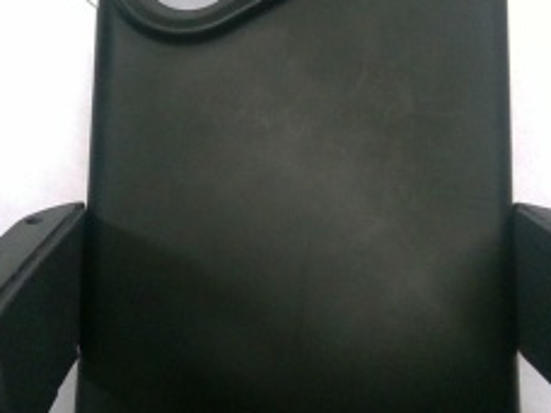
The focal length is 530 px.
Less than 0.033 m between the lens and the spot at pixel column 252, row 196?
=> no
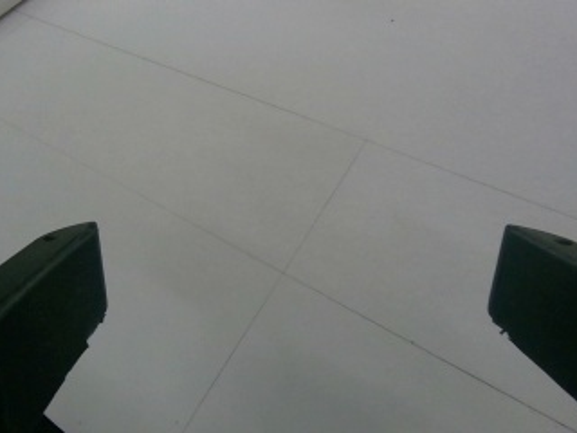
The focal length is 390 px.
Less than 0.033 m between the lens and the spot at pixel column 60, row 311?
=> no
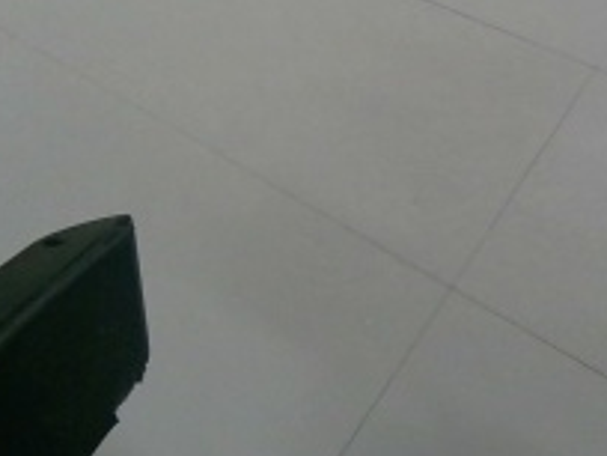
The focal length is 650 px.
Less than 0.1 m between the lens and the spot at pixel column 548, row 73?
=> no
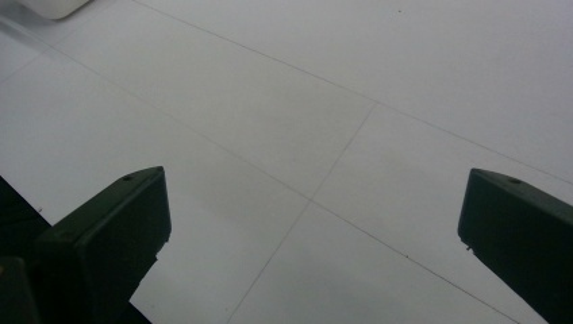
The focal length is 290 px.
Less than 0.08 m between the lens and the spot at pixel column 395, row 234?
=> no
